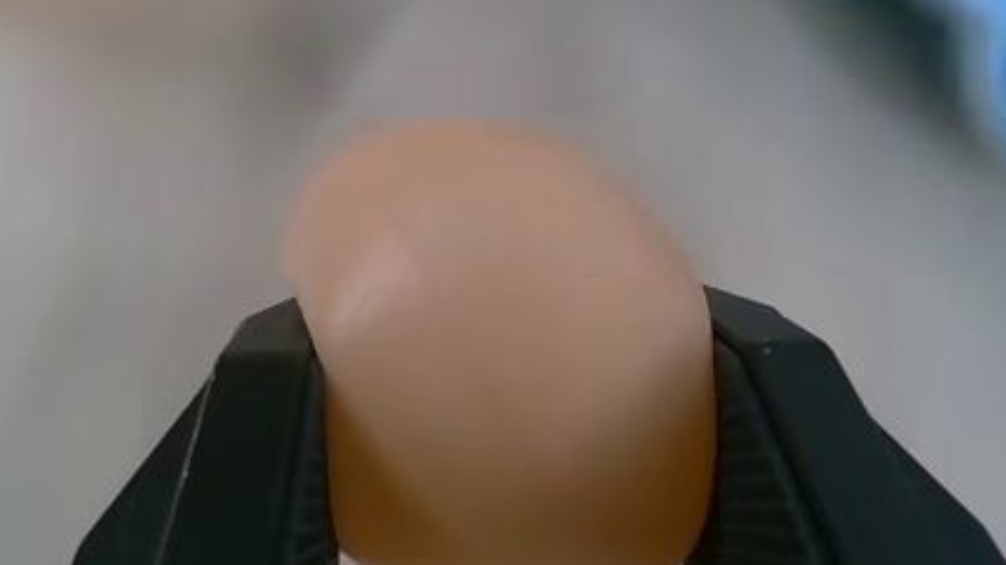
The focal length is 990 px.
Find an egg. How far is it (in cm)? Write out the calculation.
Location: (509, 326)
Opposite edges: (329, 401), (708, 330)
Apparent size = sqrt((708 - 329)^2 + (401 - 330)^2) = 386 px
Real size ≈ 3.0 cm
Distance = focal length * real size / apparent size = 990 * 3.0 / 386 = 7.7 cm
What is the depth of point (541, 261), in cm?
7.7
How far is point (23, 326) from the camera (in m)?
0.12
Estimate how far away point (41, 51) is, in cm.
14.2
